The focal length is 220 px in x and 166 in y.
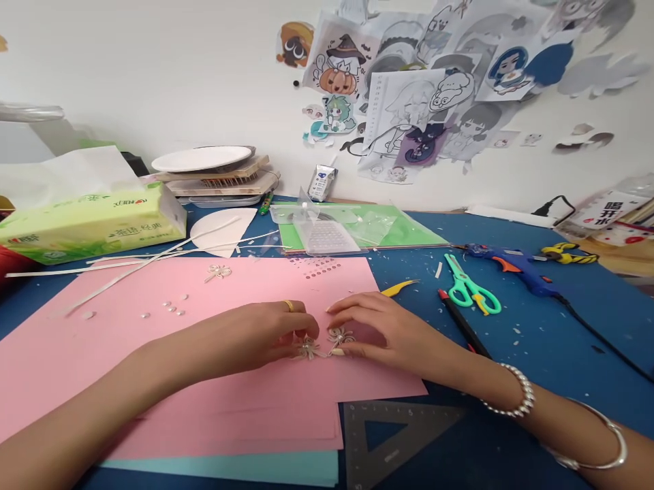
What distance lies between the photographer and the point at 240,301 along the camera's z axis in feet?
0.823

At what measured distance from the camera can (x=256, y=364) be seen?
15.4 cm

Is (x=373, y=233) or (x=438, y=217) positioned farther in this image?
(x=438, y=217)

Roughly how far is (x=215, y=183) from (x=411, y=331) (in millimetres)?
453

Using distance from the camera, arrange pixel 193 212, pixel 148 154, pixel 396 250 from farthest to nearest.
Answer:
pixel 148 154 → pixel 193 212 → pixel 396 250

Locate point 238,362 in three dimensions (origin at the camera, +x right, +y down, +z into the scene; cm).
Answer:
(-5.9, 10.4, 14.2)

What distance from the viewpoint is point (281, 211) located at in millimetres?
418

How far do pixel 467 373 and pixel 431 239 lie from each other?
293 millimetres

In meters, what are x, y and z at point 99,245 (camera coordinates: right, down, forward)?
(-0.304, 0.000, 0.265)

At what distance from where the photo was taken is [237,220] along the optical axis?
380mm

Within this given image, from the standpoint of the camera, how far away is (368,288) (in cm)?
30.1

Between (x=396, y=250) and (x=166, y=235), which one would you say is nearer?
(x=166, y=235)

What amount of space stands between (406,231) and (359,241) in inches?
4.58

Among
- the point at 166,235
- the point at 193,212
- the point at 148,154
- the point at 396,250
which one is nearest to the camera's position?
the point at 166,235

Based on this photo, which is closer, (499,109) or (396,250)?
(396,250)

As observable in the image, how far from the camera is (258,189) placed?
402 millimetres

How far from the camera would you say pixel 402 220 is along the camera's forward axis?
466 mm

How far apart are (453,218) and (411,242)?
0.792 ft

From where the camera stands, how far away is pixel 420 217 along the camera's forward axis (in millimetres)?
561

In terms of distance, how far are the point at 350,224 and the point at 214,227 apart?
0.789 ft

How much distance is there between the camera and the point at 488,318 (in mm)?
293

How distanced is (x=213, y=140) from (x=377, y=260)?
66.8 cm

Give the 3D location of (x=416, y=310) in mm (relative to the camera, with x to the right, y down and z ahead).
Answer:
(110, 108, 283)
